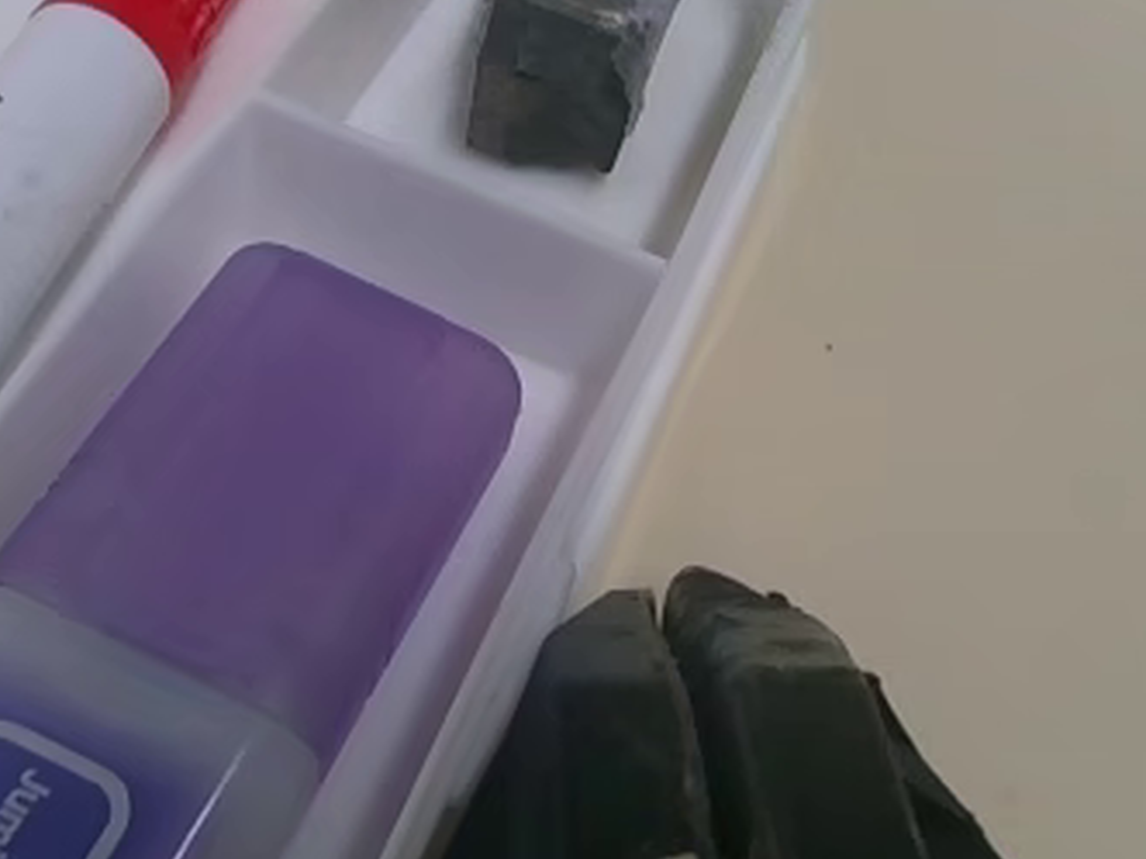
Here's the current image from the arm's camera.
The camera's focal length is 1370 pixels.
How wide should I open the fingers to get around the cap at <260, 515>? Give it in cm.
Somewhere near 2.5 cm.
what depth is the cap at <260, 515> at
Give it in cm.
The depth is 9.1 cm.
